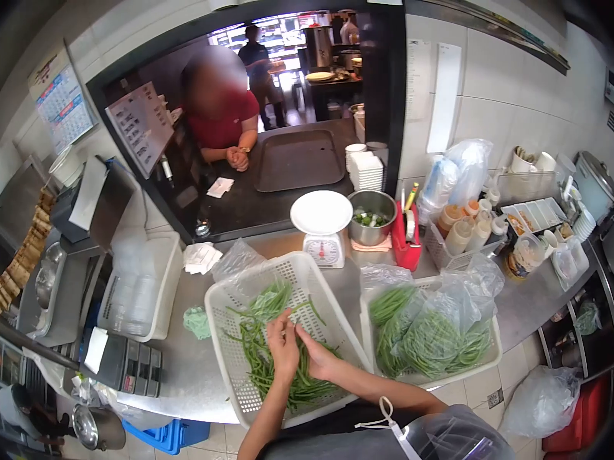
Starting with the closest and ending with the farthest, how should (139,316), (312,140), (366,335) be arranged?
1. (366,335)
2. (139,316)
3. (312,140)

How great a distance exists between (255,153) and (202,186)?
0.313 meters

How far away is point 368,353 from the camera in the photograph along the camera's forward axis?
43.8 cm

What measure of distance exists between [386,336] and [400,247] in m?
0.291

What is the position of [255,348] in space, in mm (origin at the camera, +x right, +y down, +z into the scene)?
(-134, 311, 552)

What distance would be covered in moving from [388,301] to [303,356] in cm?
22.0

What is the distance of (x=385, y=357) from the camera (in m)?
0.465

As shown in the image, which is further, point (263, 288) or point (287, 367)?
point (263, 288)

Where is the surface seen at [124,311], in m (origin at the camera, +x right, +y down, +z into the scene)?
(-0.579, 0.258, 0.549)

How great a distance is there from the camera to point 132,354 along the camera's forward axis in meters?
0.426

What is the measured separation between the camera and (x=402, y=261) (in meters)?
0.620

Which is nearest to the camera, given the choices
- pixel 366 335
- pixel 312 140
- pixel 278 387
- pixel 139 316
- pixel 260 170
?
pixel 278 387

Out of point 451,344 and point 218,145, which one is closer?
point 451,344

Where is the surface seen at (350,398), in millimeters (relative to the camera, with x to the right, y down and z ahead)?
(90, 332, 375)

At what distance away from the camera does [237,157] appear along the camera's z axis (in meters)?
0.950

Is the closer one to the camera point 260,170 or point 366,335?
point 366,335

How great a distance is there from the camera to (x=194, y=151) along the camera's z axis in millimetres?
991

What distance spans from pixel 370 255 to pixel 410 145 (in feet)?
1.269

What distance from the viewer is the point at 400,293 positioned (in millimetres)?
472

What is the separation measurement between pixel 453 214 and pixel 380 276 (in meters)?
0.288

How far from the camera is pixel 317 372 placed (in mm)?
390

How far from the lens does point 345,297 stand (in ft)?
2.256

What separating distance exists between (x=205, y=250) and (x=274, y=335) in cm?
45.9
